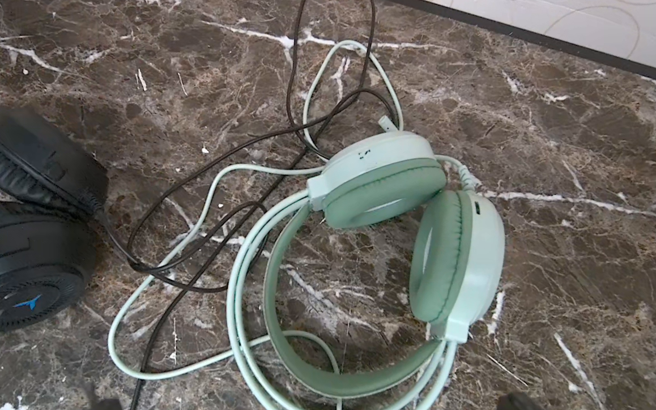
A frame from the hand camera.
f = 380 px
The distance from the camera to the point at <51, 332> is 31.1 cm.
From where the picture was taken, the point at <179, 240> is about 34.4 cm away.
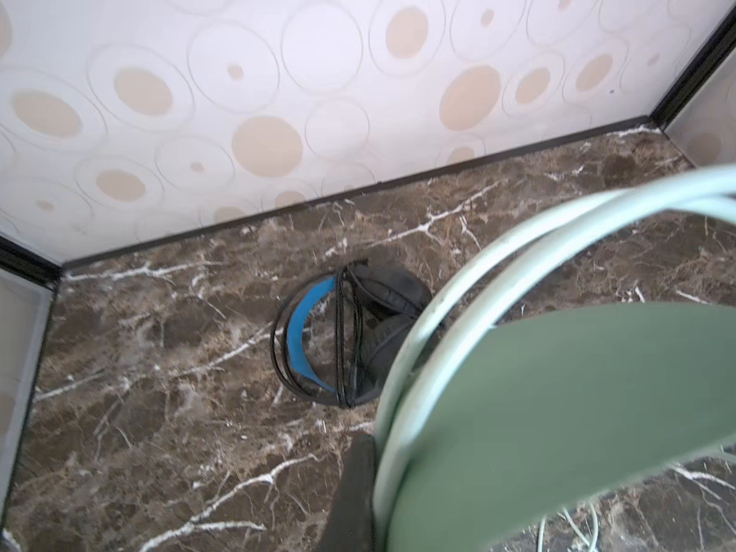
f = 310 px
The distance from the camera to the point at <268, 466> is 38.6 cm.
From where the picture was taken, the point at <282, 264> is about 50.9 cm away.
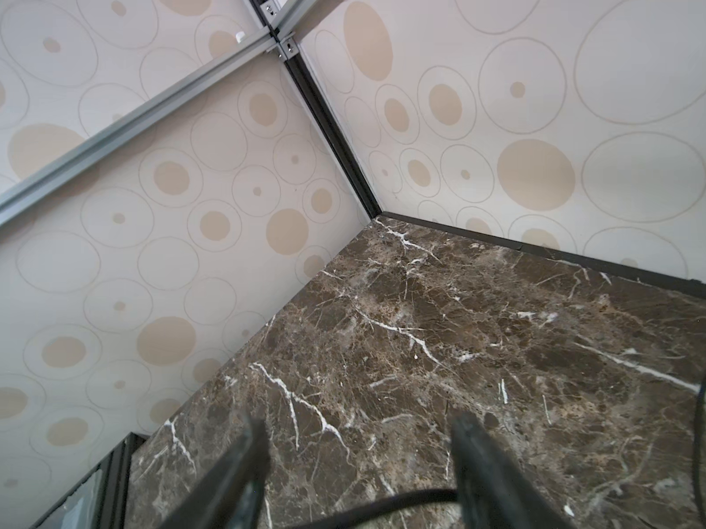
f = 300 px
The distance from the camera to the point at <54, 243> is 51.7 cm.
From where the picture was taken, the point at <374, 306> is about 52.9 cm away.
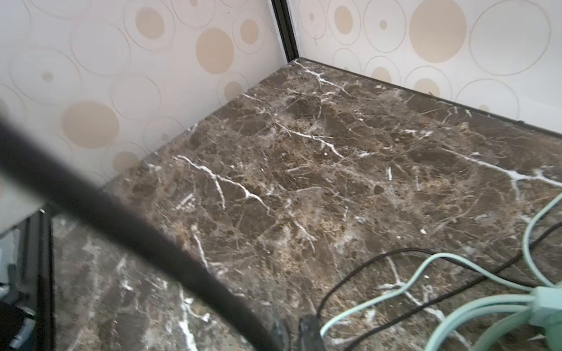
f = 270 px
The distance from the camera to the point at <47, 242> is 54.9 cm.
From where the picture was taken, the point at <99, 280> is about 44.4 cm away.
